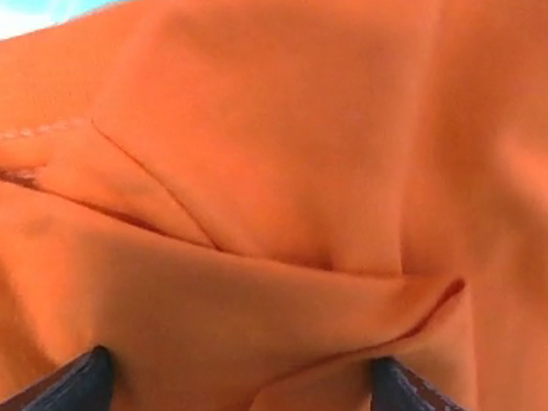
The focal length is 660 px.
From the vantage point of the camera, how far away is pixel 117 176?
135mm

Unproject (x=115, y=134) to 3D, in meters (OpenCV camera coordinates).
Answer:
(-0.031, -0.014, 0.134)

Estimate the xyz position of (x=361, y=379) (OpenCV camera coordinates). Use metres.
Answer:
(0.019, 0.038, 0.142)

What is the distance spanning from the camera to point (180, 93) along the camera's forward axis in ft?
0.44

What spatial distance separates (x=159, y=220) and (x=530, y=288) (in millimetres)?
82

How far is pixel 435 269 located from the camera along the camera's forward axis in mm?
145

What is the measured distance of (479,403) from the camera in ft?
0.49

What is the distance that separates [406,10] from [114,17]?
0.186 ft

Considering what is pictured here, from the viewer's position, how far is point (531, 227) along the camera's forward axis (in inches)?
5.56

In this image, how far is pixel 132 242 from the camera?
134 millimetres

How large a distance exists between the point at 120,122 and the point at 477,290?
84 millimetres

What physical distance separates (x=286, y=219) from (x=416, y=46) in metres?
0.04

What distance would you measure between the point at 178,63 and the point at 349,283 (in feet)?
0.18

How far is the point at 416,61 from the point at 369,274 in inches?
1.72

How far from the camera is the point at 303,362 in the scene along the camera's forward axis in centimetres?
14.0

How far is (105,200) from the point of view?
13.6 centimetres

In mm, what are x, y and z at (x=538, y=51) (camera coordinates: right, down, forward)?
(53, -30, 137)

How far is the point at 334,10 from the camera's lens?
0.13 meters
